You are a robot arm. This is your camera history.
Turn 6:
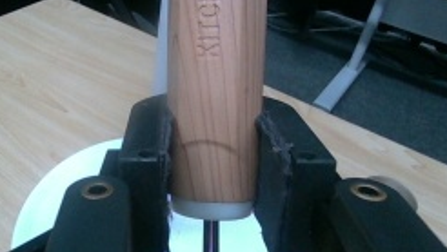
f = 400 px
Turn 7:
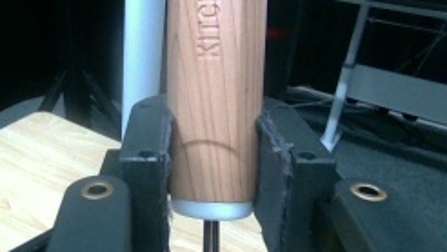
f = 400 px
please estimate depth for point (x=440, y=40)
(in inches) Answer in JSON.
{"estimate_in": 62.5}
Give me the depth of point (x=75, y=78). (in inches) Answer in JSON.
{"estimate_in": 60.5}
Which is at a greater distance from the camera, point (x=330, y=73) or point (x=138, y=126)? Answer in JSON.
{"estimate": "point (x=330, y=73)"}
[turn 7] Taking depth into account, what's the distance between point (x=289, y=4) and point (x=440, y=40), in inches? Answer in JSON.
{"estimate_in": 23.3}
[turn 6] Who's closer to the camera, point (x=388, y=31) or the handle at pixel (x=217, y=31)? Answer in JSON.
{"estimate": "handle at pixel (x=217, y=31)"}
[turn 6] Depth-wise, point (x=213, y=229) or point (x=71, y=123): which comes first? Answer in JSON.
{"estimate": "point (x=213, y=229)"}
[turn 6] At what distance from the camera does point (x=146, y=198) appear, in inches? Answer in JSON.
{"estimate_in": 3.1}
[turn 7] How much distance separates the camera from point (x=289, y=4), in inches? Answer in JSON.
{"estimate_in": 69.7}
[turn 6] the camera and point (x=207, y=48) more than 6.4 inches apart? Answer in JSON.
{"estimate": false}
